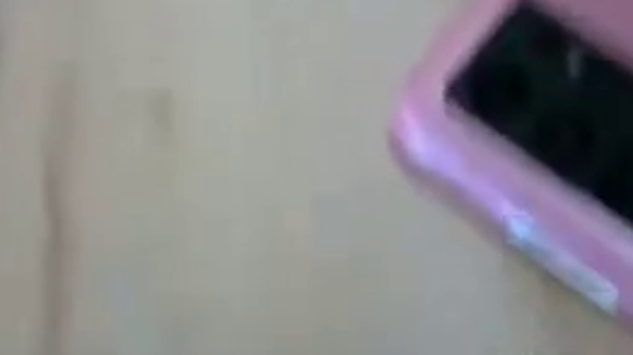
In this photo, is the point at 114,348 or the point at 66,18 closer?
the point at 114,348

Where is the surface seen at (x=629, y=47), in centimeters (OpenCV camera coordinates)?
(5.2, -2.2, 12.8)

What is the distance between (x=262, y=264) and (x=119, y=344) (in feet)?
0.079

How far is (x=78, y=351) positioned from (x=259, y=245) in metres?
0.031

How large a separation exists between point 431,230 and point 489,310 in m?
0.016

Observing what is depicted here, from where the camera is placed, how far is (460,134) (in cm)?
12.8

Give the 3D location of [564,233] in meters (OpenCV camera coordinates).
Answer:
(0.040, 0.009, 0.121)

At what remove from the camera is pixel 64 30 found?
5.67 inches

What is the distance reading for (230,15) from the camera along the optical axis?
0.145 metres

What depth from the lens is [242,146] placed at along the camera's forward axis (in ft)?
0.443

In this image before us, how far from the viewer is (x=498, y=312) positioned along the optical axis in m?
0.122

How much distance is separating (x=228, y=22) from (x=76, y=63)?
1.02 inches

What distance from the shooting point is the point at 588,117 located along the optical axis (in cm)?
12.8

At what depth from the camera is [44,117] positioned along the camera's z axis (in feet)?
0.452

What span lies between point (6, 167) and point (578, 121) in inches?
3.63

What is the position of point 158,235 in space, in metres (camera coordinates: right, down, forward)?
(-0.024, 0.009, 0.129)

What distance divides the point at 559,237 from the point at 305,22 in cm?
5.9

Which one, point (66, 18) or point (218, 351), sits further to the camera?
point (66, 18)

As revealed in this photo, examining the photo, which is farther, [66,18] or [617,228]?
[66,18]

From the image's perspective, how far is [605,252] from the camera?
4.70 inches

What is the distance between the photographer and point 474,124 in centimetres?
12.8
